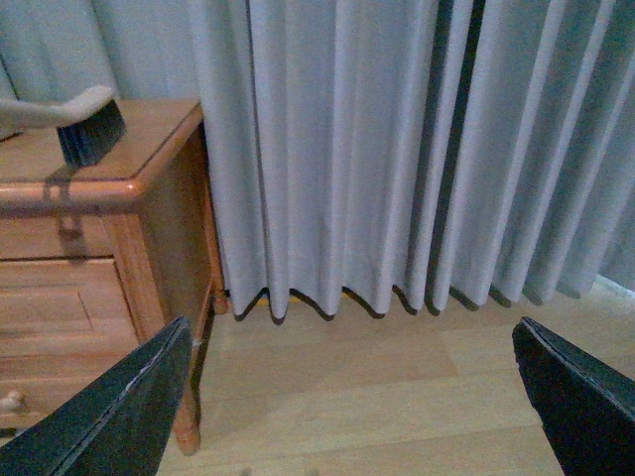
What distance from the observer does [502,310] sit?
3.275 ft

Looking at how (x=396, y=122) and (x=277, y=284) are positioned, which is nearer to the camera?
(x=396, y=122)

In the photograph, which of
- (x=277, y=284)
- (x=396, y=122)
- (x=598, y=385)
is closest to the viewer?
(x=598, y=385)

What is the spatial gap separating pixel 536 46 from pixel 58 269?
2.680ft

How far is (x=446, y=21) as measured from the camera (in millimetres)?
670

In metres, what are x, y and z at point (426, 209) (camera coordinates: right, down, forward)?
(0.227, -0.069, 0.828)

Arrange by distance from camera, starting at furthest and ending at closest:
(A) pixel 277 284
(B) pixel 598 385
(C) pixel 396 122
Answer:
(A) pixel 277 284
(C) pixel 396 122
(B) pixel 598 385

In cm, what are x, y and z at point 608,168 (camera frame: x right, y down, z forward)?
(63.9, -16.4, 85.9)

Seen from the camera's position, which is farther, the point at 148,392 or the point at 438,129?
the point at 438,129

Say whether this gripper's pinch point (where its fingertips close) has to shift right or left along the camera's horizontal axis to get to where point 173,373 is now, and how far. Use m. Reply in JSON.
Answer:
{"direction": "left", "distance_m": 0.041}

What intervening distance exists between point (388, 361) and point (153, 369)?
0.83 metres

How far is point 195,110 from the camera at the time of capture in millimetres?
676

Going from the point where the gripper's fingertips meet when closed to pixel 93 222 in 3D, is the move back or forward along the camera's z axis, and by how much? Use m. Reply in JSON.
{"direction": "forward", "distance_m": 0.336}

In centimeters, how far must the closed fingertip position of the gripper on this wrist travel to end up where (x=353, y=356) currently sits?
81.5

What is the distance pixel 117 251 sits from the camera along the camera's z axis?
1.470 feet

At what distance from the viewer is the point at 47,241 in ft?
1.46

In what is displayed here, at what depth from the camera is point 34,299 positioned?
48.2 centimetres

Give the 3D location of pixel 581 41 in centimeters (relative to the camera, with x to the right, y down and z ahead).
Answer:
(46.0, -35.2, 68.2)

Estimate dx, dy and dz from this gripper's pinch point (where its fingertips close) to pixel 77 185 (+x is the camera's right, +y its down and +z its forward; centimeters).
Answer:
(-25.5, -8.1, 30.4)

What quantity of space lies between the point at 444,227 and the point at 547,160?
0.24 meters

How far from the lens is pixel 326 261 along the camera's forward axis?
2.810ft

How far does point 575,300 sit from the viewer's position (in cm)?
102.3

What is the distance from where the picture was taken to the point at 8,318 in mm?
495

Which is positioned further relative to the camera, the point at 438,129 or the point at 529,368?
the point at 438,129

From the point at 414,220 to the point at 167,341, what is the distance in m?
0.82

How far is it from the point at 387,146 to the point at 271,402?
1.814ft

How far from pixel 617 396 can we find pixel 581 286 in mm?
1108
